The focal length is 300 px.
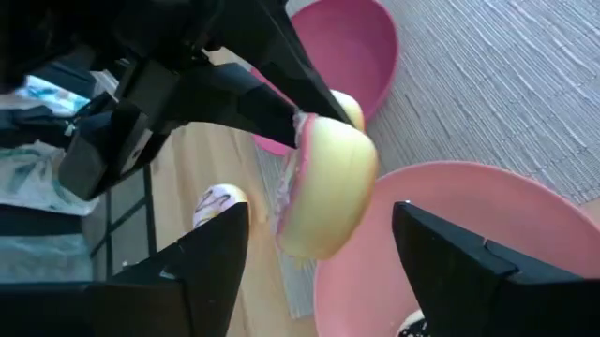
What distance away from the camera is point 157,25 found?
10.7 cm

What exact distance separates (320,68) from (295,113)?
0.829 feet

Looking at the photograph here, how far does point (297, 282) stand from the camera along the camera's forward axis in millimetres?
299

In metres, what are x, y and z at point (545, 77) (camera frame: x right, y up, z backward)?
(0.187, 0.070, -0.230)

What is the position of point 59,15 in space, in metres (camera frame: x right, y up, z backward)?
(-0.084, 0.054, -0.106)

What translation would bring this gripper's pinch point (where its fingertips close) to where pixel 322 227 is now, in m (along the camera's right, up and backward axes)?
(-0.002, -0.002, 0.002)

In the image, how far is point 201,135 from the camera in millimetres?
460

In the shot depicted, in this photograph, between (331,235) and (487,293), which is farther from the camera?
(331,235)

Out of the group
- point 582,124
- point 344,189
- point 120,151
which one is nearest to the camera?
point 344,189

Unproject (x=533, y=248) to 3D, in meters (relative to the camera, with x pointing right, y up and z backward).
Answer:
(0.153, -0.052, -0.198)

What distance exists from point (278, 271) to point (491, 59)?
277mm

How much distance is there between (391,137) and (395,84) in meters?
0.06

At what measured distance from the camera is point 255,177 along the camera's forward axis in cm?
37.1

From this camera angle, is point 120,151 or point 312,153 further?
point 120,151

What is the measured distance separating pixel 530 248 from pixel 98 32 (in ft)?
0.86

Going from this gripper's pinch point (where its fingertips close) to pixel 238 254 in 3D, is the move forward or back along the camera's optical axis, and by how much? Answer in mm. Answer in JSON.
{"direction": "back", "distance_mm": 19}

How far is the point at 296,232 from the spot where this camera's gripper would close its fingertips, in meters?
0.01

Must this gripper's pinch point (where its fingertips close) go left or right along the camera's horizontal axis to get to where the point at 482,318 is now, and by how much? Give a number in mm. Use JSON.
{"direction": "right", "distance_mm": 29}

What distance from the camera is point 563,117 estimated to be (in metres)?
0.22

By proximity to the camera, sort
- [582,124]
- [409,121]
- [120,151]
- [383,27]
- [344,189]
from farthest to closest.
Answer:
1. [383,27]
2. [409,121]
3. [582,124]
4. [120,151]
5. [344,189]

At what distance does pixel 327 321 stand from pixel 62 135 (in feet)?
2.38

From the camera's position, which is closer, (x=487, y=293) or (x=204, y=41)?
(x=487, y=293)

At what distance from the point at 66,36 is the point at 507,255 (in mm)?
154

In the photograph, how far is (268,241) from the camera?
0.33 m

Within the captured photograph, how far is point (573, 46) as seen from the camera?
8.88 inches

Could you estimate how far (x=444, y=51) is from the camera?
28.1cm

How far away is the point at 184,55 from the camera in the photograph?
0.12 metres
